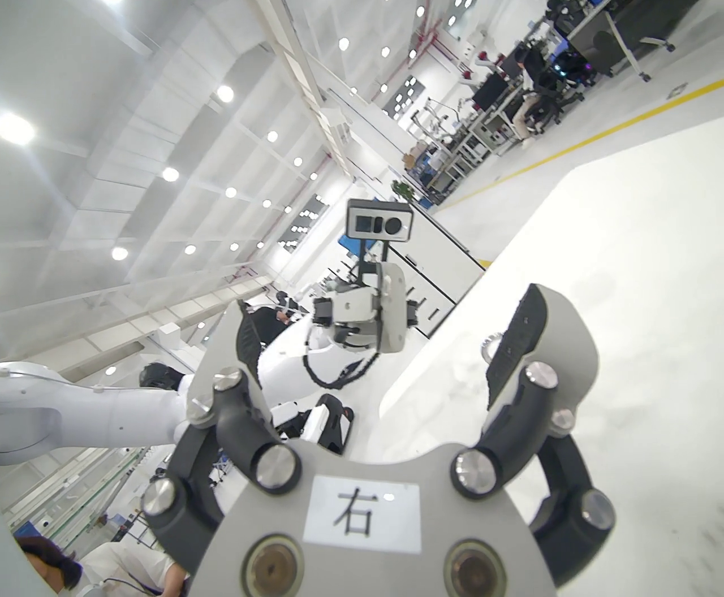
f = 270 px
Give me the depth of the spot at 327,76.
4807 millimeters
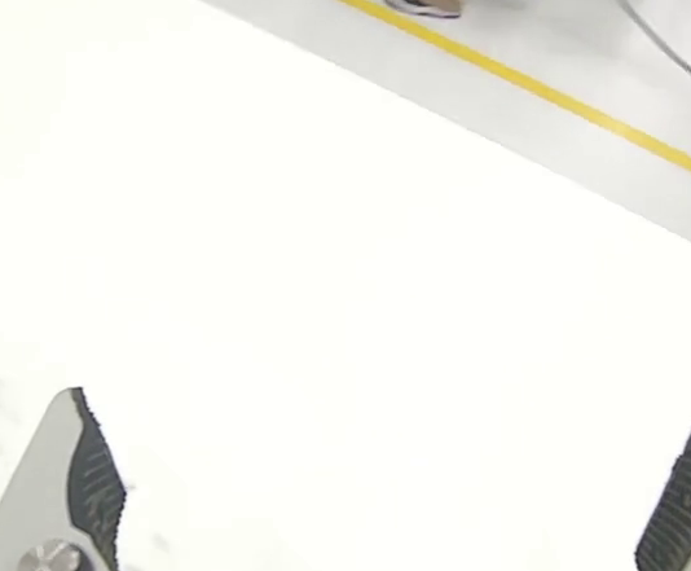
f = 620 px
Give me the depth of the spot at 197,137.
403 millimeters
